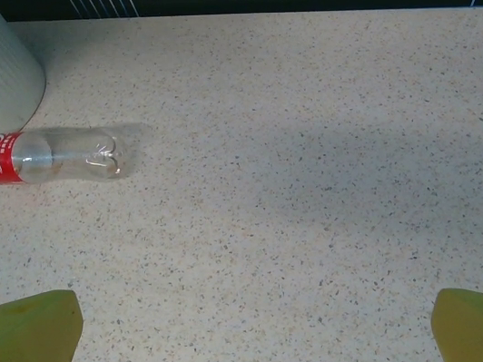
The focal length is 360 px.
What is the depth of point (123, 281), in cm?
35.6
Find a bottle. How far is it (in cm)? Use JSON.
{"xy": [35, 156], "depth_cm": 39.3}
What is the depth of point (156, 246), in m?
0.369
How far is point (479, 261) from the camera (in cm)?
30.7
